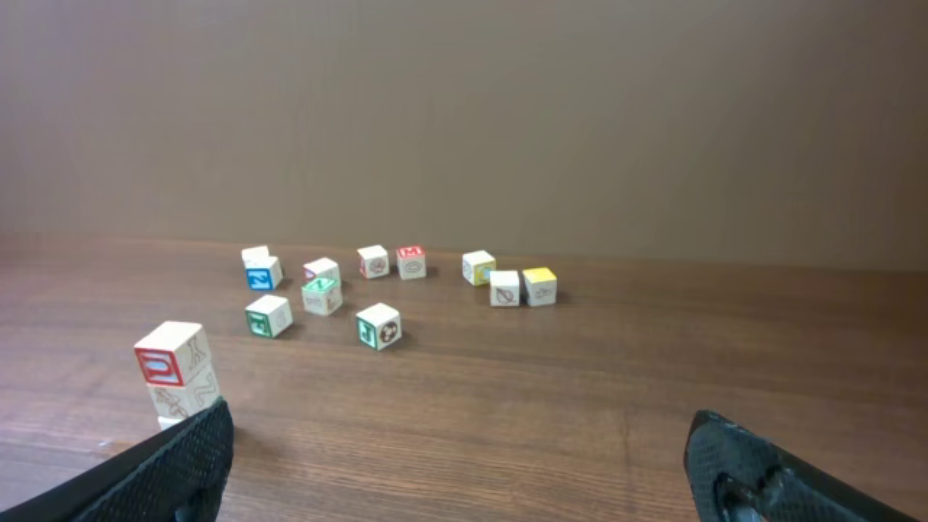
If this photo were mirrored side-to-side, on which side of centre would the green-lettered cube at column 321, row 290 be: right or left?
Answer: right
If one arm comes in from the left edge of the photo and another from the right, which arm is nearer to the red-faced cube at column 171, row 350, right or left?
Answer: left
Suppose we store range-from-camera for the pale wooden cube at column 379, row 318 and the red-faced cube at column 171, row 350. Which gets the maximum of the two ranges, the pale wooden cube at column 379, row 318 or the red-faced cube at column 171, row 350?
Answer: the pale wooden cube
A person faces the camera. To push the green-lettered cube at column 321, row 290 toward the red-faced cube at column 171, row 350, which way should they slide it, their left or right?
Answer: right
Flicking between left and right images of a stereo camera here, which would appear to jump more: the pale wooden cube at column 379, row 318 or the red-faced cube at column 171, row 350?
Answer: the red-faced cube
